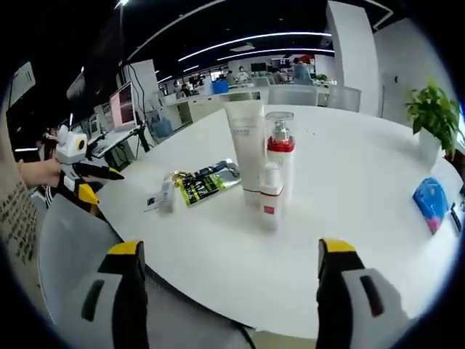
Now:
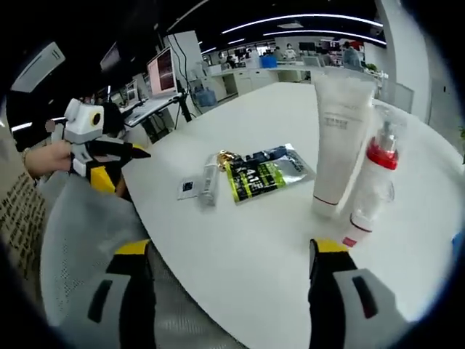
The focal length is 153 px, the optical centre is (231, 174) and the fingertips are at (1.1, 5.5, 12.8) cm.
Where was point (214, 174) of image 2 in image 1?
[170, 188]
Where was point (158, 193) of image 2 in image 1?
[128, 209]
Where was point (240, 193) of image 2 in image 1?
[191, 199]
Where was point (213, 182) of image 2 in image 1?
[170, 194]
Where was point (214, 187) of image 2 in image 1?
[171, 198]
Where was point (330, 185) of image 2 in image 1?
[249, 177]
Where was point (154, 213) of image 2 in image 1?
[126, 224]
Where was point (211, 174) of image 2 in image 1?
[167, 188]
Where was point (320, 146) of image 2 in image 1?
[236, 152]
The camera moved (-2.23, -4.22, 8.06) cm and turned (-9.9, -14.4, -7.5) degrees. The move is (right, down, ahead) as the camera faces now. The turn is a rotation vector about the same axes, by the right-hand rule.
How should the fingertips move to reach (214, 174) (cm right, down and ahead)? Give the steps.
Match in image 1: (170, 188)
Lens distortion: small
Corrected for the turn = (170, 188) rotated by (9.9, 14.4, 7.5) degrees = (212, 156)
Parallax in y = 156 - 174 = -18 px
Pixels from centre = 156 - 174 = -18 px
Depth = (focal length · move down - pixels from centre · move ahead) / parallax = (153 · (-4.22) - (-18) · 8.06) / (-18) = (-645.66 - (-145.08)) / (-18) = -500.58 / (-18) = 27.8 cm
Right of the camera ≈ -3.0 cm
Down from the camera ≈ 0.2 cm
From the fingertips = (right, down, depth) - fingertips = (-3.0, 0.2, 27.8) - (1.1, 5.5, 12.8) = (-4.1, -5.3, 15.0) cm
Between the fingers? no
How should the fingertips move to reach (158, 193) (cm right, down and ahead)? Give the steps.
Match in image 1: (128, 209)
Lens distortion: too large to triangulate
Estimated depth ≈ 31.8 cm
Right of the camera ≈ -16.4 cm
Down from the camera ≈ 4.5 cm
From the fingertips = (right, down, depth) - fingertips = (-16.4, 4.5, 31.8) - (1.1, 5.5, 12.8) = (-17.5, -1.0, 19.0) cm
Between the fingers? no
